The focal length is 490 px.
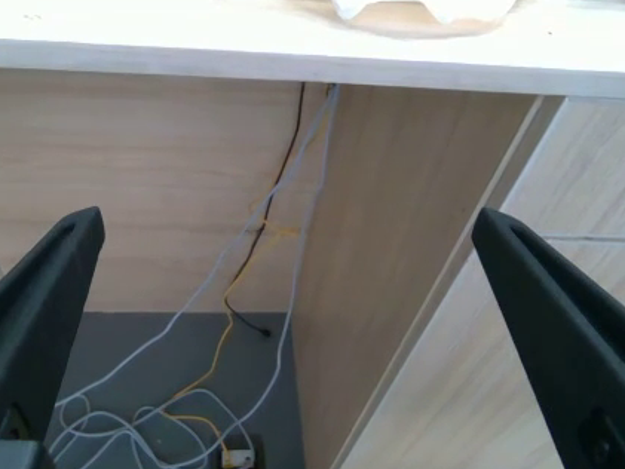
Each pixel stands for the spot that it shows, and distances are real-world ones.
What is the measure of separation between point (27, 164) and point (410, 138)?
2.313 feet

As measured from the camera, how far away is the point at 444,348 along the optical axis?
0.55 metres

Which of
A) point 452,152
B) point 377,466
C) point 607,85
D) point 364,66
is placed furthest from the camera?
point 377,466

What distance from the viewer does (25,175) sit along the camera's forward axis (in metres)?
0.88

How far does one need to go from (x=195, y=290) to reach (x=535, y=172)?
943mm

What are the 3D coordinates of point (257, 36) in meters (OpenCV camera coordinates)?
(-0.033, -0.118, 0.294)

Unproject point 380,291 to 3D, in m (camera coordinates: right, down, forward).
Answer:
(0.086, 0.074, 0.644)

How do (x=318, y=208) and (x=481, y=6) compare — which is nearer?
(x=481, y=6)

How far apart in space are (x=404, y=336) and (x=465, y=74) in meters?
0.34

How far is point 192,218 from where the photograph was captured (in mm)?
1015

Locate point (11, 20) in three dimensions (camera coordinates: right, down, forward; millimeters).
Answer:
(-156, -112, 242)

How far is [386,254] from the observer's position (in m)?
0.63

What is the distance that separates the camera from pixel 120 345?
3.798 feet

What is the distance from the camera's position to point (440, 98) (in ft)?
1.66

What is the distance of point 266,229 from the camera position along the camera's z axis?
1058 millimetres

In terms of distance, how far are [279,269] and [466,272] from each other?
2.421 feet

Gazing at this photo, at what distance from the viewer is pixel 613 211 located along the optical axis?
42.0 cm

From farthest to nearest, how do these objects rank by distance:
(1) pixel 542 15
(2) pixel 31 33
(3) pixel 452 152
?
(3) pixel 452 152 > (1) pixel 542 15 > (2) pixel 31 33

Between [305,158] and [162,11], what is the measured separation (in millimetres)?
629

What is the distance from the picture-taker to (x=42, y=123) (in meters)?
0.81

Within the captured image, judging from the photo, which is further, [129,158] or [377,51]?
[129,158]

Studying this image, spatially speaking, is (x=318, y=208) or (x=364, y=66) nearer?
(x=364, y=66)

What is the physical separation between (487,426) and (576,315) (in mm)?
725
